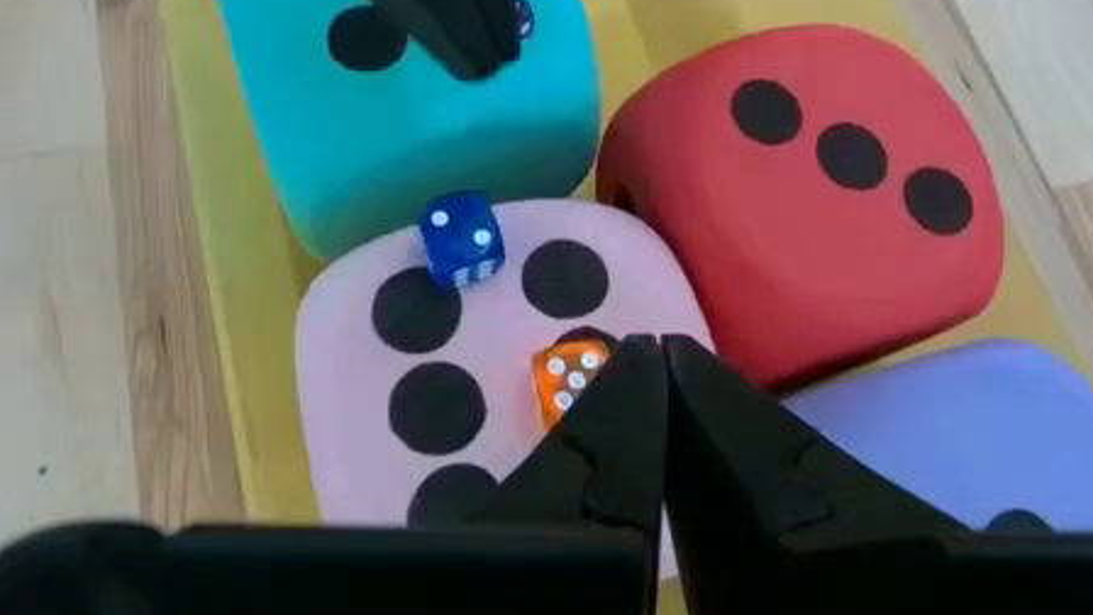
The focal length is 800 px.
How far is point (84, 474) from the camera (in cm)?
20.7
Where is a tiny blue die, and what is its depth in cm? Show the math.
Position in the image: (457, 245)
Endpoints: (450, 193), (472, 283)
Size in pixels = √((472 - 450)² + (283 - 193)²) = 93 px
Real size ≈ 1.8 cm
Distance from the camera = focal length · real size / size in pixels = 800 · 1.8 / 93 = 15.5 cm
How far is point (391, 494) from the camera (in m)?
0.141
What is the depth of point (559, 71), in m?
0.180
